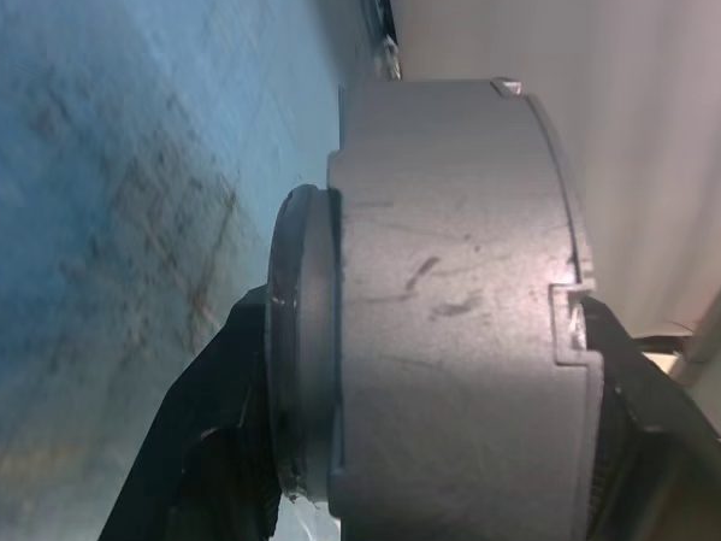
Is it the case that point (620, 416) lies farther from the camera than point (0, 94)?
no
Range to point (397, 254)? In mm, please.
61 millimeters
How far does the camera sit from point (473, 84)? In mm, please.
80 millimeters
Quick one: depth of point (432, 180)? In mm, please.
66 millimeters
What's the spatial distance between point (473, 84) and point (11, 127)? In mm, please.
83 millimeters
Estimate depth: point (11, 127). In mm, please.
84 millimeters
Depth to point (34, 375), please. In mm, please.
82 millimeters
